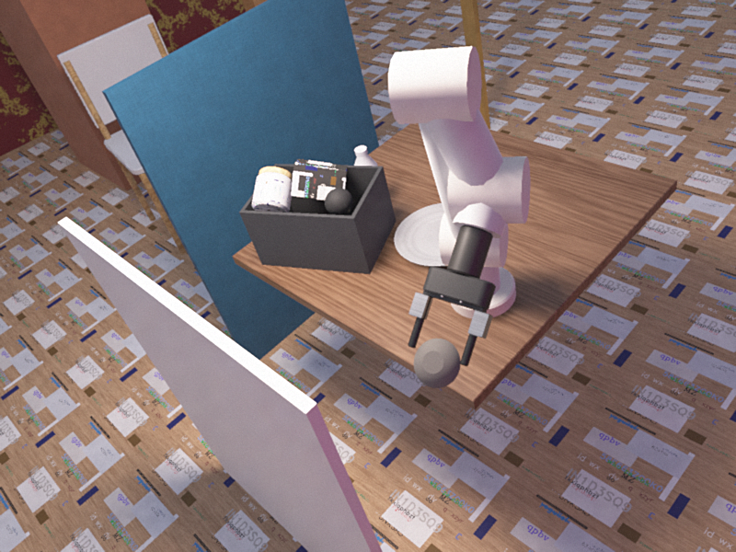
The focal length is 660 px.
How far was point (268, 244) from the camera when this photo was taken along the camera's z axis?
1.62 metres

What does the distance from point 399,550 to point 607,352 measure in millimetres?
879

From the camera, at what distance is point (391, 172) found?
6.110 ft

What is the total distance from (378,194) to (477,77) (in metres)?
0.60

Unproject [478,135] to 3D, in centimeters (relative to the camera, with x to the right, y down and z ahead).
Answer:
(17.0, -21.6, 101.4)

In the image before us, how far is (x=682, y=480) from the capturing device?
171.1 centimetres

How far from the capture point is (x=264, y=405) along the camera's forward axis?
1034mm

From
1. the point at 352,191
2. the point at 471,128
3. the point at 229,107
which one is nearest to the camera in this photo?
the point at 471,128

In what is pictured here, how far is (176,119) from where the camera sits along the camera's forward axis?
1.79 meters

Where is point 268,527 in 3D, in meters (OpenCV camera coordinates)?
(-0.283, 0.713, 1.869)

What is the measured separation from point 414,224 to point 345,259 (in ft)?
0.69

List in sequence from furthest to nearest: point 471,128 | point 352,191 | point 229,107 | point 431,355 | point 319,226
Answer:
point 229,107
point 352,191
point 319,226
point 431,355
point 471,128

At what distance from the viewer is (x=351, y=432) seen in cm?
204.3

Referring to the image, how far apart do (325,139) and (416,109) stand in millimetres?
1242

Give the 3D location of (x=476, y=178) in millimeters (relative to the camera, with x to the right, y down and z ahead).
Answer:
(171, -155, 1042)

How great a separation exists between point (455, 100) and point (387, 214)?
2.276 feet

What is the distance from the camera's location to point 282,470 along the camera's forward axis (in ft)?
4.22

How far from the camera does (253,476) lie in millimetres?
1647

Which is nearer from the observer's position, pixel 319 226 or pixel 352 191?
pixel 319 226

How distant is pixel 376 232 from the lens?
1.58 metres

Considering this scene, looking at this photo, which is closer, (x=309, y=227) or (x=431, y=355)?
(x=431, y=355)

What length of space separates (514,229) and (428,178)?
0.33 m
